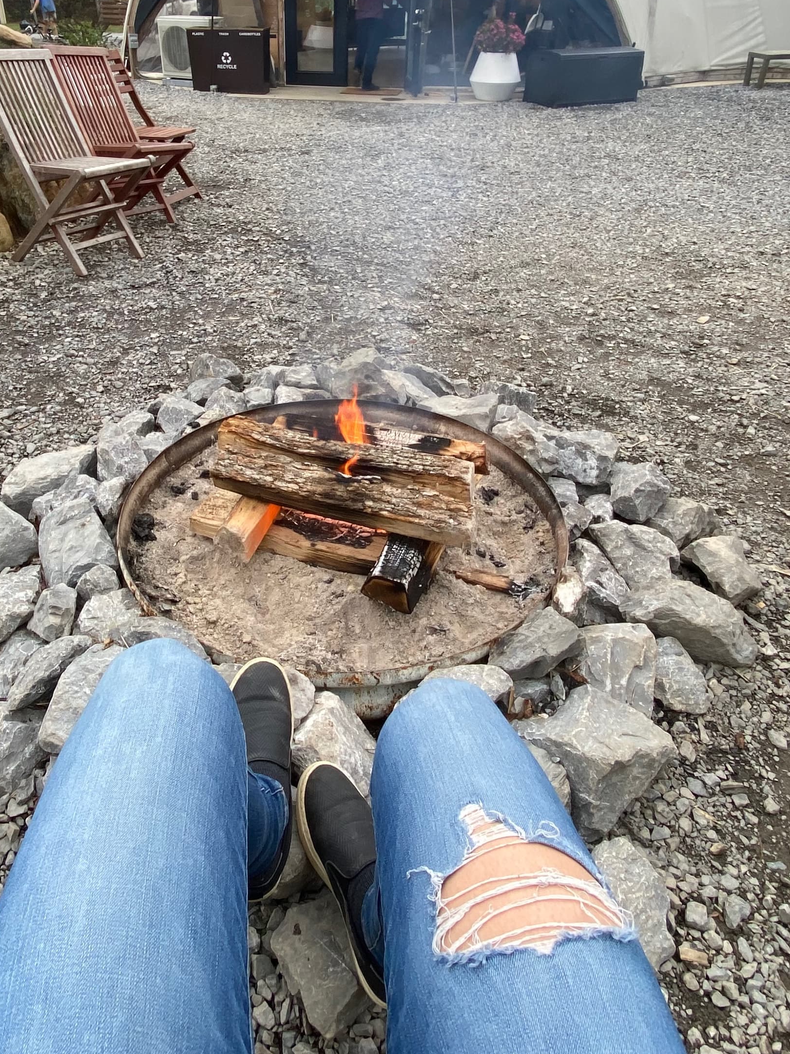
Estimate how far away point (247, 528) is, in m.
2.098
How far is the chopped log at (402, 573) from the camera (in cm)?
198.3
